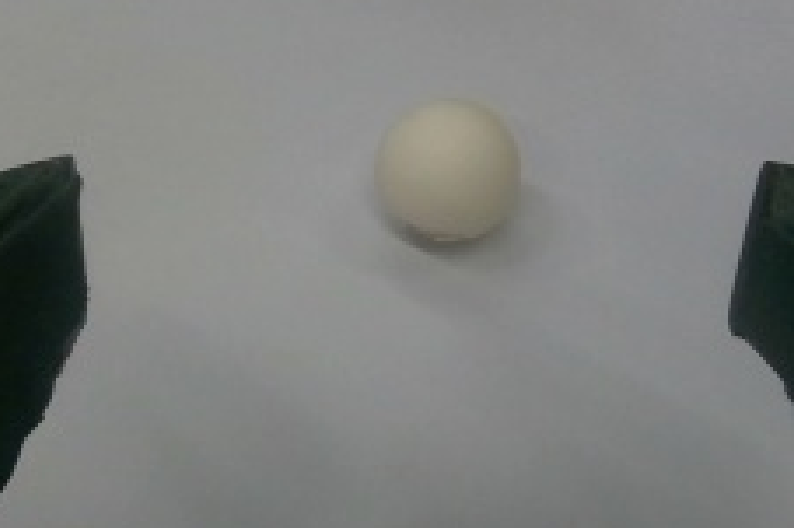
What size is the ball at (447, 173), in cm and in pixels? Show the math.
Physical span ≈ 3.8 cm
Edges: (376, 173), (519, 173)
Span in pixels = 519 - 376 = 143 px
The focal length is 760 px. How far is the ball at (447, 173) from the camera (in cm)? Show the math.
Depth = focal length · physical span / span in pixels = 760 · 3.8 / 143 = 20.2 cm
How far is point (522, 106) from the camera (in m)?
0.26
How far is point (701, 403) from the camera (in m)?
0.18
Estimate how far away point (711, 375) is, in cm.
18.2
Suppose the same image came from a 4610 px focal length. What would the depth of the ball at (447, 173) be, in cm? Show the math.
Depth = focal length · physical span / span in pixels = 4610 · 3.8 / 143 = 122.5 cm
